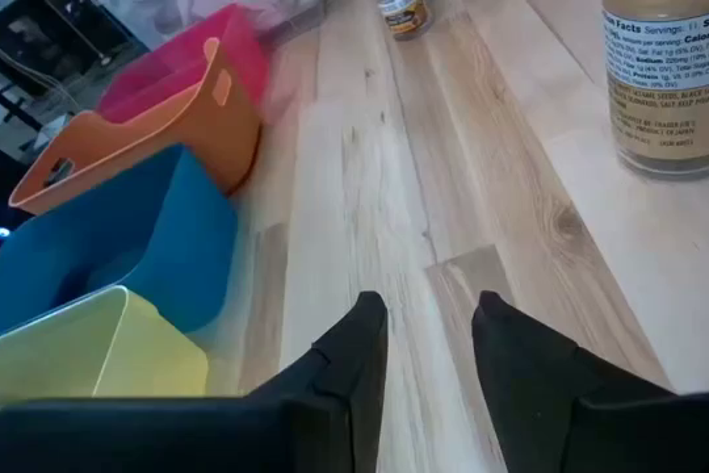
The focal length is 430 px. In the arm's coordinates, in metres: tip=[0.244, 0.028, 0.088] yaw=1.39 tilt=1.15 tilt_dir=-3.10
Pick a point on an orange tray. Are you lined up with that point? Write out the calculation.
Orange tray: at (205, 118)
Going straight down, the gripper lands at: (514, 427)
Error right in the picture ≈ -0.169 m
Error up in the picture ≈ 0.226 m
Picture right, in the arm's axes = (cos(yaw), sin(yaw)) = (cos(1.39), sin(1.39)) = (0.180, 0.984)
Picture up, in the arm's axes = (-sin(yaw), cos(yaw)) = (-0.984, 0.180)
Move = error right * picture right + error up * picture up = -0.169 * (0.180, 0.984) + 0.226 * (-0.984, 0.180) = (-0.253, -0.126) m
Target = tip + move = (0.244, 0.028) + (-0.253, -0.126) = (-0.009, -0.098) m
Length of the move = sqrt((-0.253)^2 + (-0.126)^2) = 0.283 m
Lined up (within 0.02 m)? 0.283 >= 0.02, so no
